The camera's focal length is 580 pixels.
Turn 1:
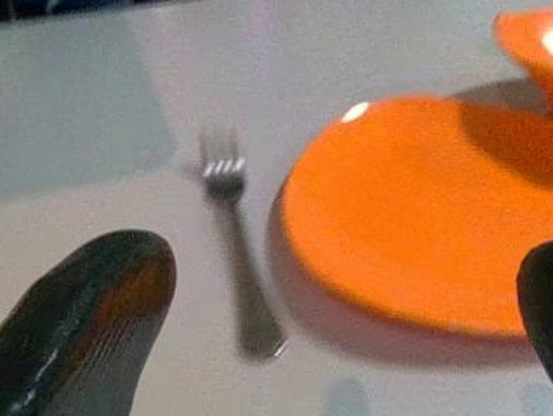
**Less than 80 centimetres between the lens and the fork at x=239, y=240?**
Yes

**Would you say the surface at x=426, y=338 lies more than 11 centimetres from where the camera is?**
Yes

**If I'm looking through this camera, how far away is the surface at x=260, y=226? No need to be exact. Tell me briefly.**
32 centimetres, roughly.

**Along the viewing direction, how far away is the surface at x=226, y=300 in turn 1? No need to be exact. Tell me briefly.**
Roughly 27 centimetres from the viewpoint.

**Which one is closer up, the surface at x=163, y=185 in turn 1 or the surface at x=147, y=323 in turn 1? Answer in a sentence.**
Pretty sure it's the surface at x=147, y=323 in turn 1.

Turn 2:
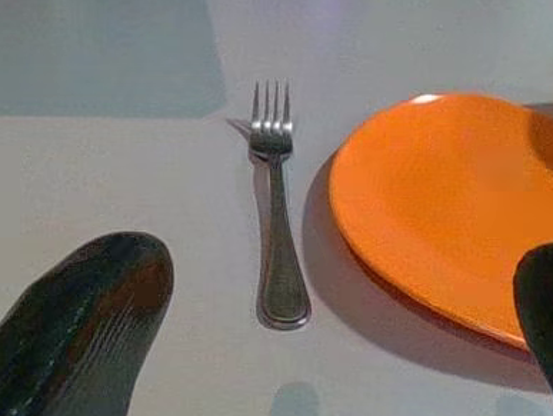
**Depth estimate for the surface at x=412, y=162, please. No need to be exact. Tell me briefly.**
About 33 centimetres.

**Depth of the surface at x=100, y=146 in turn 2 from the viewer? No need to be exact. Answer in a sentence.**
I'd say 32 centimetres.

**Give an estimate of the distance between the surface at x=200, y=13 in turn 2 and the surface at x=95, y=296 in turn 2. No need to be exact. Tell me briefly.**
50 centimetres or so.

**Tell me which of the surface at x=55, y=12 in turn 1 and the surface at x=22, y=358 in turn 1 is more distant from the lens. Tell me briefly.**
Probably the surface at x=55, y=12 in turn 1.

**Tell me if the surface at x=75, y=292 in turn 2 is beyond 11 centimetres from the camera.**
No

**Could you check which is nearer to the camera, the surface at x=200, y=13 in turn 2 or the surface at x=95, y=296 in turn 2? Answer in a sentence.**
The surface at x=95, y=296 in turn 2 is nearer.

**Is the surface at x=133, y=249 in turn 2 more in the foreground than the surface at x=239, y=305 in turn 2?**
Yes

